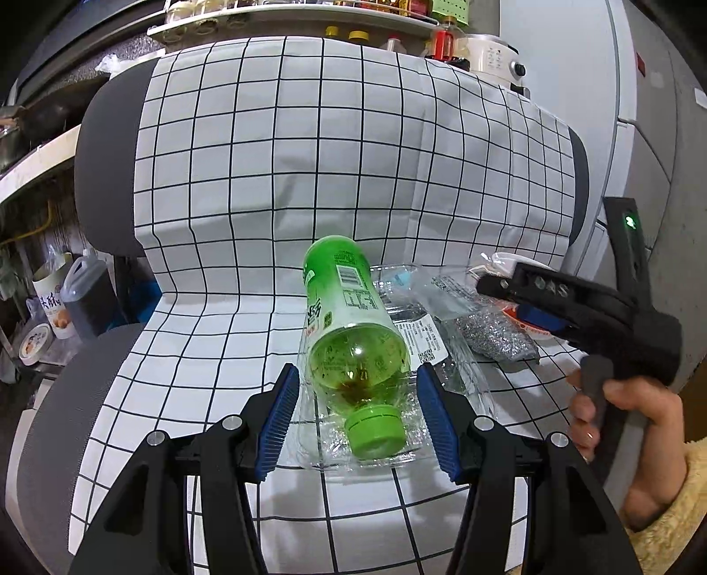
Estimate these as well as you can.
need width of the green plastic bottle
6.3 cm.

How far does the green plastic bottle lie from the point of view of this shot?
15.8 cm.

